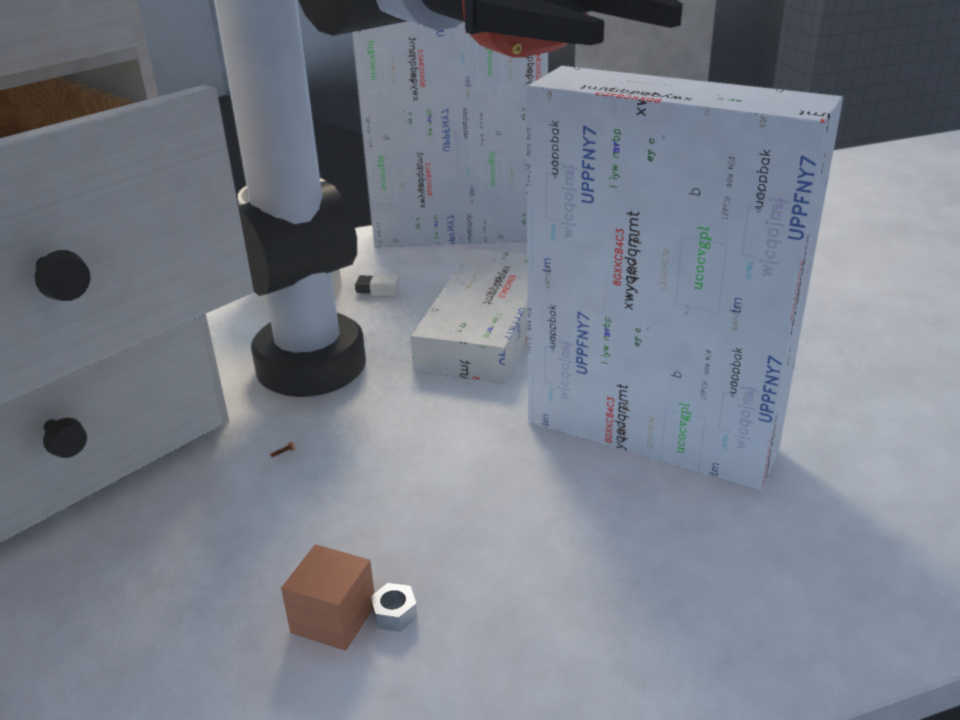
The block at x=329, y=596 lies at roughly 54.0 centimetres from the camera.
The spot at x=601, y=409 appears at a camera distance of 70.3 centimetres.
The distance between the lens and the box at x=671, y=261 is 61.2 centimetres.
The camera is separated from the nut at x=396, y=615 by 56.0 centimetres.
